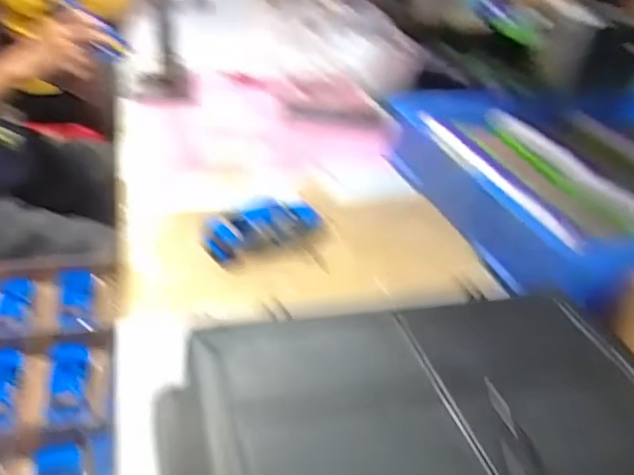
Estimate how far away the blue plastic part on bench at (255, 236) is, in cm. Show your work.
Endpoints: (204, 248), (315, 210)
Physical size ≈ 12.5 cm
Size in pixels = √((315 − 204)² + (248 − 210)²) = 117 px
Focal length ≈ 530 px
Depth = focal length × physical size ÷ size in pixels = 530 × 12.5 ÷ 117 = 56.6 cm
